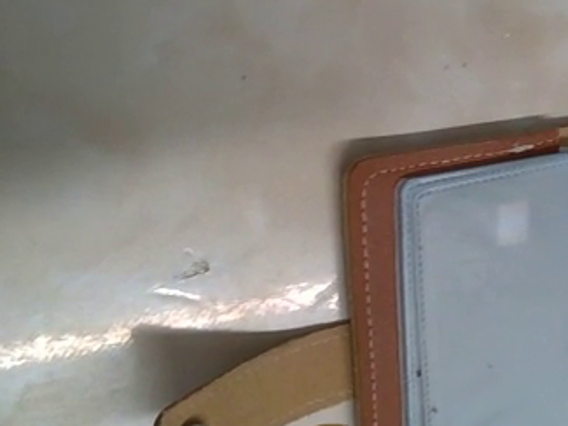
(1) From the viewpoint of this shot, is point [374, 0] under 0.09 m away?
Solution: No.
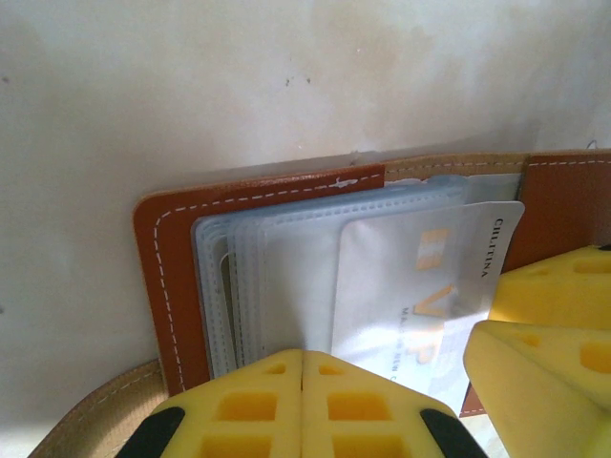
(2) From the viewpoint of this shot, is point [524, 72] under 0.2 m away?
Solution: Yes.
